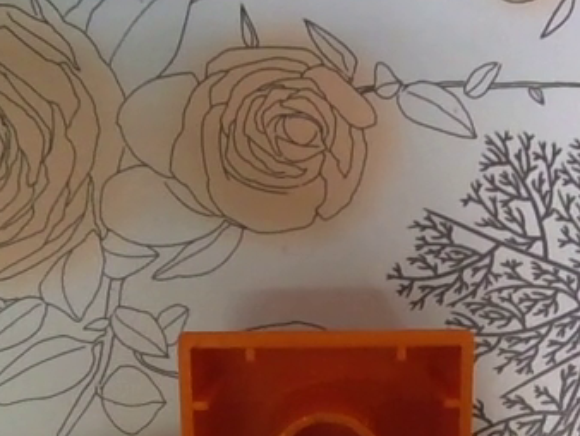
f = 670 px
Question: the depth at the surface at <0, 57>?
Answer: 9.5 cm.

Question: Give me the direct distance from the surface at <114, 289> to the surface at <213, 193>.
Answer: 1.9 cm.

Question: distance from camera to the surface at <213, 193>?
Answer: 9.4 cm.

Question: From the viewpoint of this shot, is the surface at <405, 134> under 7.4 cm away? True or false?
Answer: False.

Question: Where along the depth axis is the surface at <114, 289>, counting from the camera?
Answer: 9.4 cm.

Question: In the actual world, the surface at <138, 109> is how far from the surface at <0, 57>?
Answer: 2.0 cm.

Question: What depth does the camera see the surface at <55, 169> at?
Answer: 9.4 cm.

Question: distance from camera to the surface at <259, 344>?
Answer: 7.4 cm.

